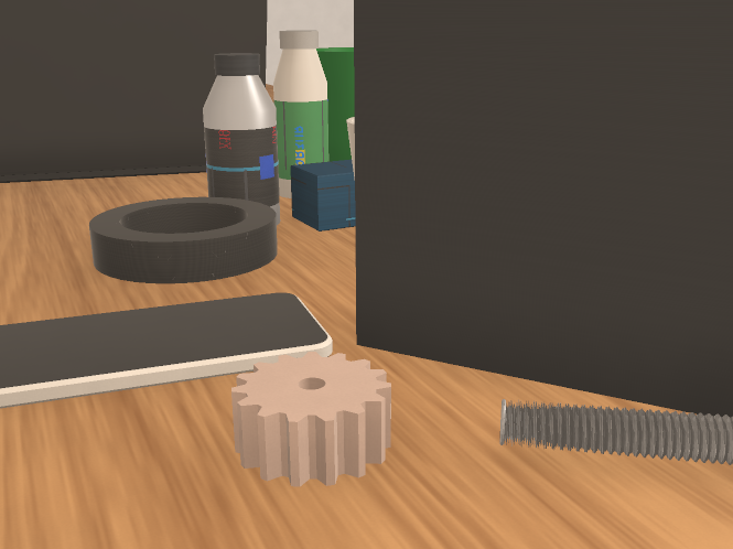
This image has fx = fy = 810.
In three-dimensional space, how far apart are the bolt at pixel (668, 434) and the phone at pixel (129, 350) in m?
0.213

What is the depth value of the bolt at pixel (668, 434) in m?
0.254

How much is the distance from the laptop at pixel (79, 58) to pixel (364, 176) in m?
0.409

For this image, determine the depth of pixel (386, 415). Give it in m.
0.273

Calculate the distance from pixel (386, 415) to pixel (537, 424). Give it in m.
0.050

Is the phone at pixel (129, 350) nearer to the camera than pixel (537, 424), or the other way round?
pixel (537, 424)

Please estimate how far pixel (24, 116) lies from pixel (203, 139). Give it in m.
0.149

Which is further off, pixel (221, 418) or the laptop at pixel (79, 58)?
laptop at pixel (79, 58)

